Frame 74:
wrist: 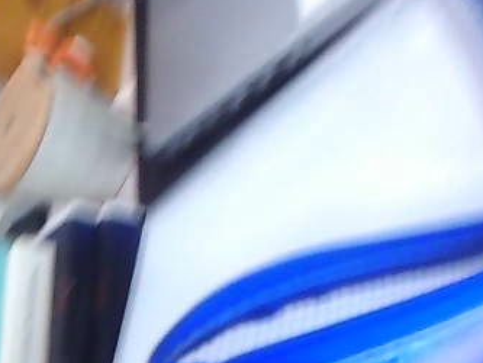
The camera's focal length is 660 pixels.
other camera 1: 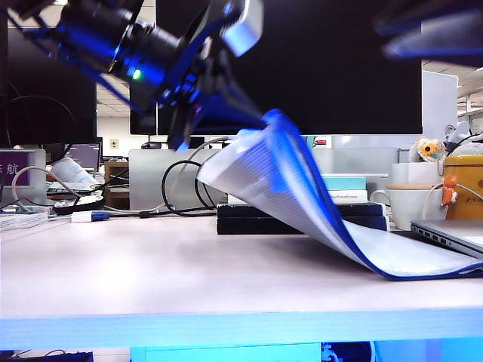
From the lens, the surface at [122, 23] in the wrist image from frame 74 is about 22 in away.
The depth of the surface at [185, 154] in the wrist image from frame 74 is 16 in.
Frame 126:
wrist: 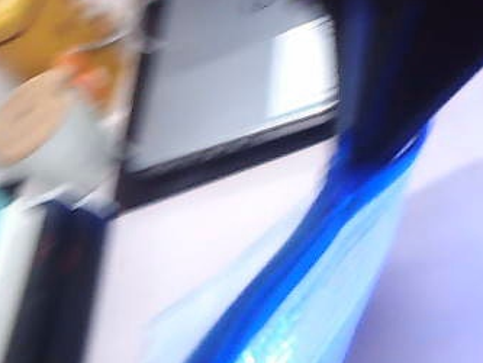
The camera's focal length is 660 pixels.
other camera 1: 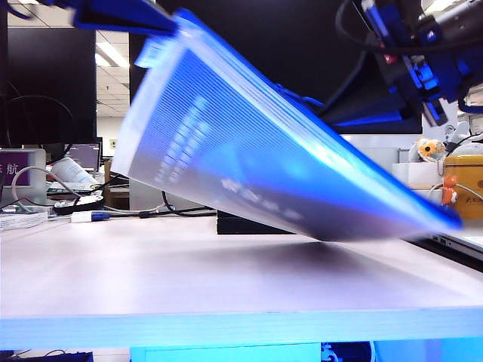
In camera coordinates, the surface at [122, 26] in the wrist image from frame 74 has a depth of 22 in.
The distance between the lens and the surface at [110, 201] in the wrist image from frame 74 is 19 in.
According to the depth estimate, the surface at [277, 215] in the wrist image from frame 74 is 13 in from the camera.
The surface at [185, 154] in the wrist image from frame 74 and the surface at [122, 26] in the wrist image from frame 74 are 8 in apart.
